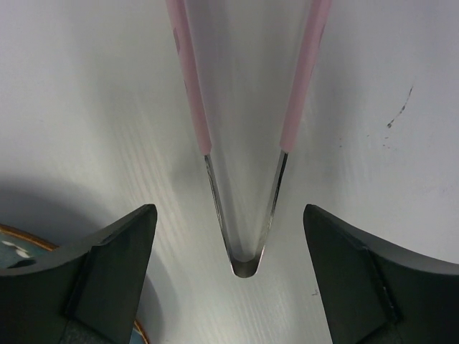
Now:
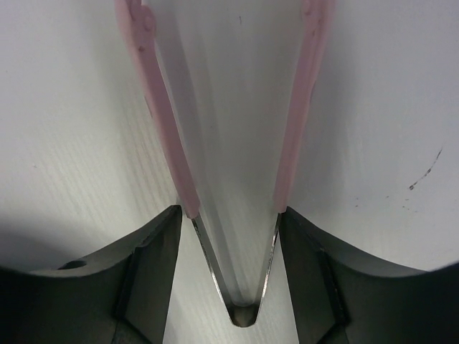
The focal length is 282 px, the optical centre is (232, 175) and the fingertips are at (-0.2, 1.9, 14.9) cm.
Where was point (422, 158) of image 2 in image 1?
[396, 94]
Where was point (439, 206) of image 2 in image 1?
[417, 142]
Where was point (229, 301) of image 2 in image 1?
[231, 254]
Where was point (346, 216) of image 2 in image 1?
[332, 156]
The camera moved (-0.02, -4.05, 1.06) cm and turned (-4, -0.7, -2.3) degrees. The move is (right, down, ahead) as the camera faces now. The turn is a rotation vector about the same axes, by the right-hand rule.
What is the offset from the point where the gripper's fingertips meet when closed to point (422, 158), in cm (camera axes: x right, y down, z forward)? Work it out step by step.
Match in image 1: (396, 94)
Lens distortion: small
Corrected for the turn = (396, 94) rotated by (4, 0.7, 2.3) degrees = (408, 79)
Shift in y = 79 - 158 = -79 px
Pixels from centre = 79 - 175 = -96 px
Depth = (focal length * move down - pixels from centre * move ahead) / shift = (282 * (-4.05) - (-96) * 1.06) / (-79) = (-1142.1 - (-101.76)) / (-79) = -1040.34 / (-79) = 13.2 cm
Right of the camera = (x - centre x) * depth / focal length = (422 - 232) * 13.2 / 282 = 8.9 cm
Down from the camera = (y - centre y) * depth / focal length = (158 - 175) * 13.2 / 282 = -0.8 cm
From the fingertips = (right, down, depth) - fingertips = (8.9, -0.8, 13.2) - (-0.2, 1.9, 14.9) = (9.1, -2.7, -1.7) cm
Would the fingertips close on that exact spot? no
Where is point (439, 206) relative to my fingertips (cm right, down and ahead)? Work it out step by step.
Match in image 1: (417, 142)
Lens distortion: small
Corrected for the turn = (417, 142) rotated by (4, 0.7, 2.3) degrees = (425, 129)
Shift in y = 129 - 206 = -77 px
Pixels from centre = 129 - 175 = -46 px
Depth = (focal length * move down - pixels from centre * move ahead) / shift = (282 * (-4.05) - (-46) * 1.06) / (-77) = (-1142.1 - (-48.76)) / (-77) = -1093.34 / (-77) = 14.2 cm
Right of the camera ~ 10.6 cm
Down from the camera ~ 1.6 cm
From the fingertips = (right, down, depth) - fingertips = (10.6, 1.6, 14.2) - (-0.2, 1.9, 14.9) = (10.8, -0.3, -0.7) cm
Would the fingertips close on that exact spot? no
